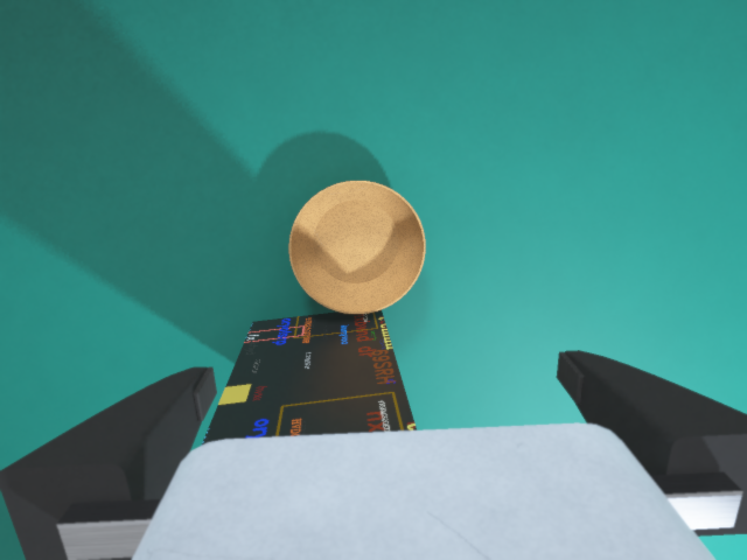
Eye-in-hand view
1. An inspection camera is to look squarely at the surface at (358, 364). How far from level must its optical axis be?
About 0°
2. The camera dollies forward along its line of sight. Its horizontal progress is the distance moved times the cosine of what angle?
About 73°
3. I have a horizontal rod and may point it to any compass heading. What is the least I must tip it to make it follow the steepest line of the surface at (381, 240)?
About 0°
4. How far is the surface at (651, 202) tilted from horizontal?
About 0°
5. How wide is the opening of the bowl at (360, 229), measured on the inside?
About 0.09 m
